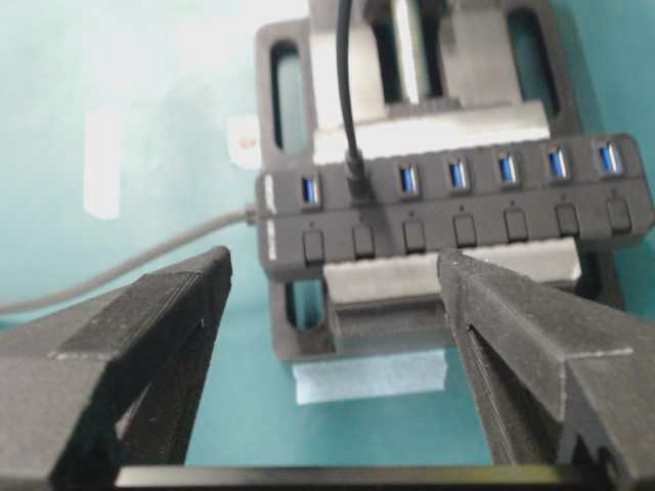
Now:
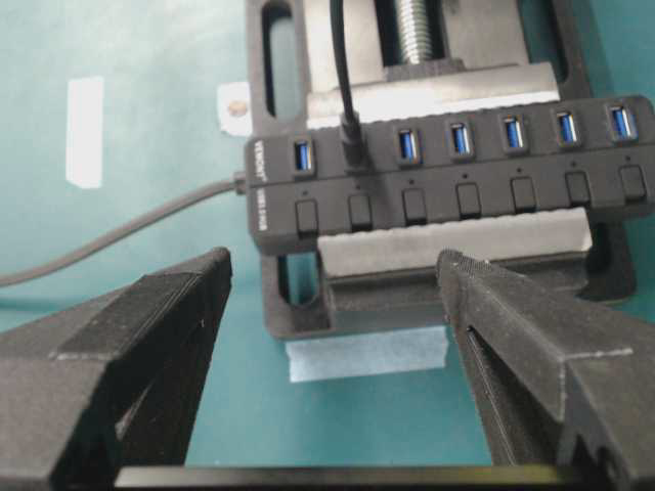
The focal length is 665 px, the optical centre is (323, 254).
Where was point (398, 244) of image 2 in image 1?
[399, 273]
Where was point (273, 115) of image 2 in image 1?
[281, 149]
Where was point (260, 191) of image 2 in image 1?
[270, 222]
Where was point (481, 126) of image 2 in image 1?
[476, 162]
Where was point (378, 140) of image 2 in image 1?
[380, 175]
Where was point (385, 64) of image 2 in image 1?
[386, 103]
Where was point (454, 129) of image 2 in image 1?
[452, 165]
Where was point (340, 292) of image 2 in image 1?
[344, 317]
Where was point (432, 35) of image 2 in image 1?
[431, 75]
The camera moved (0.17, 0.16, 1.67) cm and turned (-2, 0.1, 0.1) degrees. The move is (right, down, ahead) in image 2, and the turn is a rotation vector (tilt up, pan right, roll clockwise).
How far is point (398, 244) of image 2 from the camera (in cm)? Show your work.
Same point in image 1: (399, 273)
Lens distortion: small
Corrected for the turn = (399, 273) rotated by (2, -0.1, -0.1) degrees = (398, 250)
Shift in y = 250 - 244 = 6 px, too small to triangulate
Depth ≈ 25.1 cm
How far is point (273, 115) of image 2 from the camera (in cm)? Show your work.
Same point in image 1: (281, 149)
Lens distortion: small
Corrected for the turn = (281, 149) rotated by (2, -0.1, -0.1) degrees = (279, 125)
Shift in y = 125 - 115 = 10 px
Pixels from centre = 125 - 254 = -129 px
Depth = (focal length * move down - pixels from centre * move ahead) / shift = (665 * 0.16 - (-129) * 1.67) / 10 = (106.4 - (-215.43)) / 10 = 321.83 / 10 = 32.2 cm
